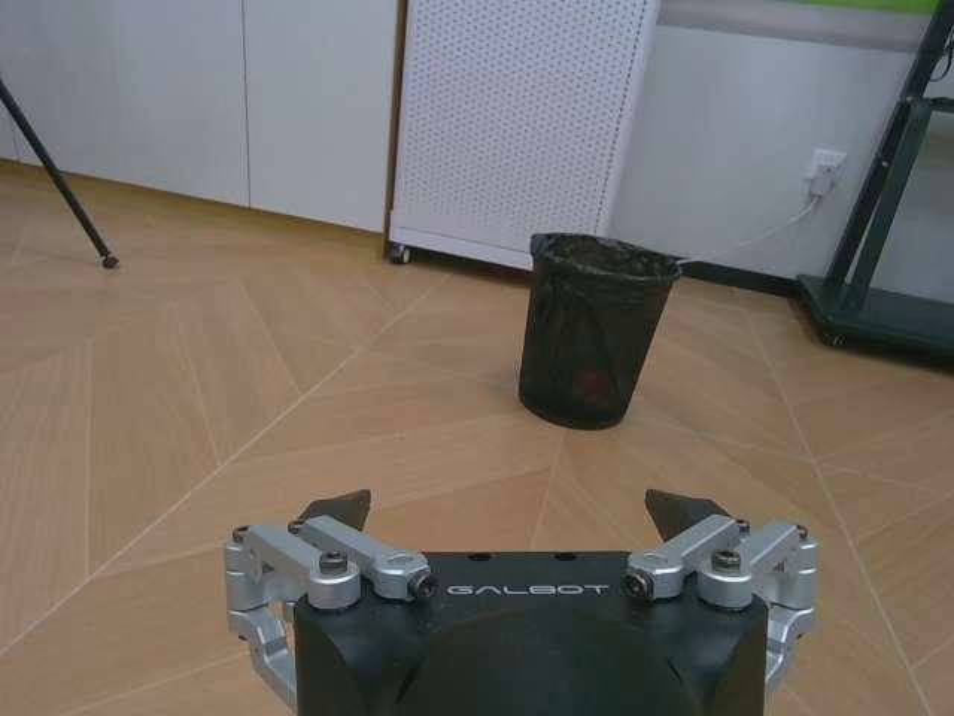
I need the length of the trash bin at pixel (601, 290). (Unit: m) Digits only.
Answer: 0.322
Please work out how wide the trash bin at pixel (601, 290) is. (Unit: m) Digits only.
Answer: 0.188
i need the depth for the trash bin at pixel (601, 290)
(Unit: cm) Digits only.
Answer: 82.0
